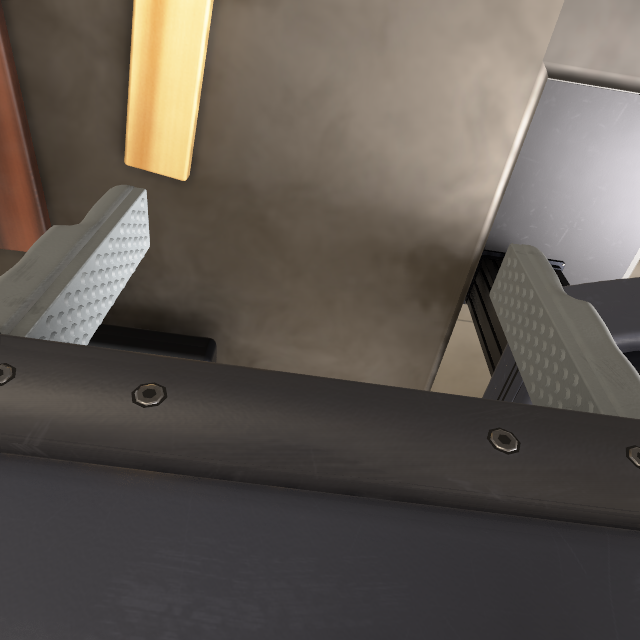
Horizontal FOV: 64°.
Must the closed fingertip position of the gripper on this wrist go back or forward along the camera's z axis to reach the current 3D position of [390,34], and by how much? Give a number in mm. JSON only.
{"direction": "forward", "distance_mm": 194}

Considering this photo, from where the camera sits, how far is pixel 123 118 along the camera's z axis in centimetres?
39.7

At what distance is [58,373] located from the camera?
0.236 ft

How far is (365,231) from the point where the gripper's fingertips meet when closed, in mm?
291

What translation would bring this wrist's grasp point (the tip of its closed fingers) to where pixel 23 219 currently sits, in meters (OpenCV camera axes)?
(-0.254, -0.062, 0.276)

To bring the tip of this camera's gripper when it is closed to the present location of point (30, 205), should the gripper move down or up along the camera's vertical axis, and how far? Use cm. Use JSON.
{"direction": "up", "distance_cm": 7.2}

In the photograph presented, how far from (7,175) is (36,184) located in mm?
22

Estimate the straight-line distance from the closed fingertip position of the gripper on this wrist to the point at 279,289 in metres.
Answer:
0.33

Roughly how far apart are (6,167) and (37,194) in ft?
0.09

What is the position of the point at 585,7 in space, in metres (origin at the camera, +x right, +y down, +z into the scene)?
(0.176, -0.207, 0.342)

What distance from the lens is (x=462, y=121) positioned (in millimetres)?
388

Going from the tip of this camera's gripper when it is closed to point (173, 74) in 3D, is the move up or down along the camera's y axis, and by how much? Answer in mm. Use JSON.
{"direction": "up", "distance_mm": 150}

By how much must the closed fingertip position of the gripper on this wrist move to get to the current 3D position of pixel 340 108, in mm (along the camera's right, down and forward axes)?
(13, -135, 224)

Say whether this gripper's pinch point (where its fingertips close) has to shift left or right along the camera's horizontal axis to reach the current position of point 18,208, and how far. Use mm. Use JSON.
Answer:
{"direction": "left", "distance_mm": 255}

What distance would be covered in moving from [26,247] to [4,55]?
0.16 metres

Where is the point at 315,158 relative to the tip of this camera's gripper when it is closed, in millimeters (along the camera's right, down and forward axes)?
(-6, -105, 248)

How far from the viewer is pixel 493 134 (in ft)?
1.29

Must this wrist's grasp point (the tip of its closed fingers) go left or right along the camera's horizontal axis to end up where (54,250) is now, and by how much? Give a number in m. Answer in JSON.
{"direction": "left", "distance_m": 0.063}

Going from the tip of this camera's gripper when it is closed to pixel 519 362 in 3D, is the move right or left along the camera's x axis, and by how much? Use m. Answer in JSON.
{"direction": "right", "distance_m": 0.052}

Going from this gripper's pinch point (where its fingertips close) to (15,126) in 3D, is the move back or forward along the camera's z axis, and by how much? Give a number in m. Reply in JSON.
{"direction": "forward", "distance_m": 0.229}
